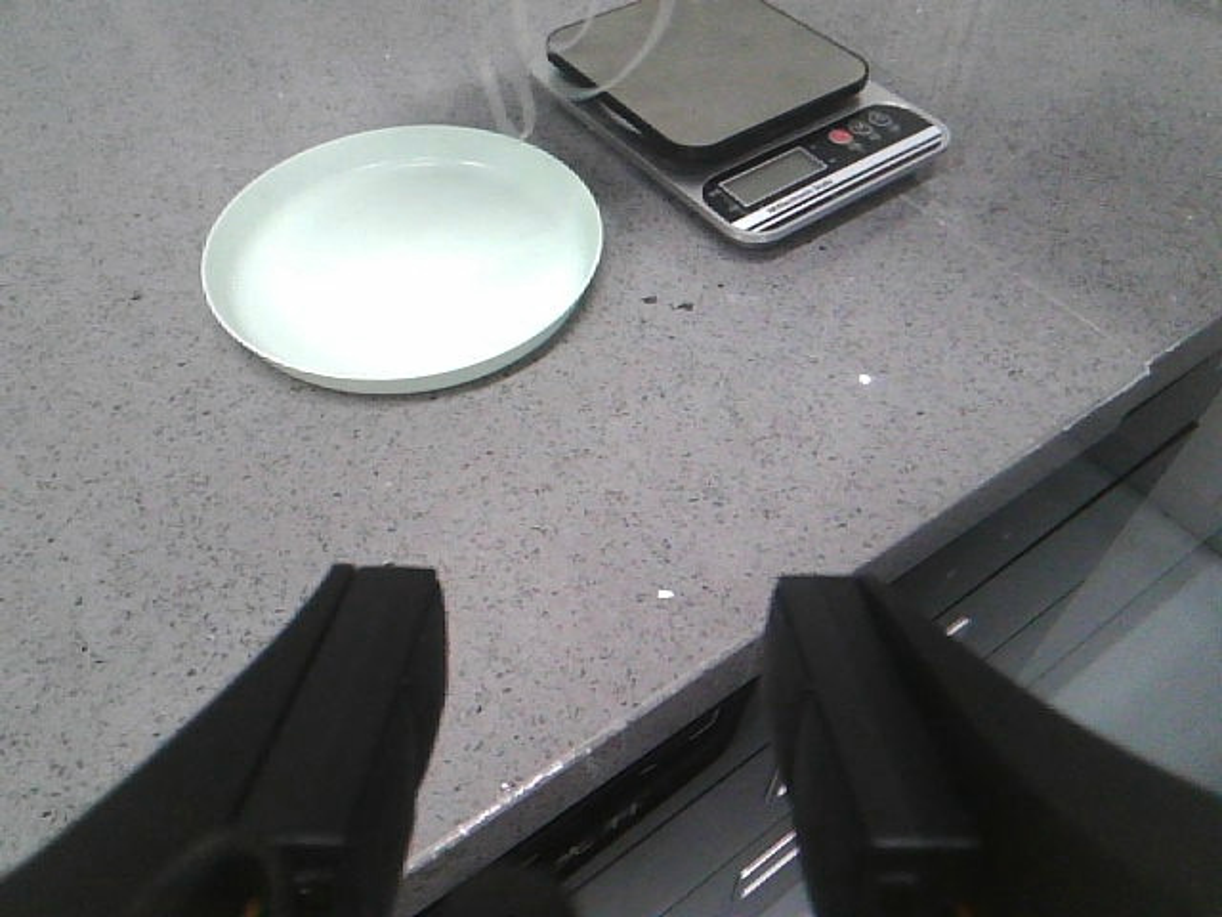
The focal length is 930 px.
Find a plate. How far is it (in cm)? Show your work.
Location: (401, 258)
Opposite edges: (203, 259), (598, 259)
Size in pixels = 598 − 203 = 395 px
True size ≈ 18.0 cm
Depth = focal length × true size ÷ size in pixels = 930 × 18.0 ÷ 395 = 42.4 cm
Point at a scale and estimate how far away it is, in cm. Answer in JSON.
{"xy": [757, 119], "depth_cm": 47.4}
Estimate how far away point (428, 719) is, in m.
0.105
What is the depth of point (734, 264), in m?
0.456
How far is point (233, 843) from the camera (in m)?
0.071
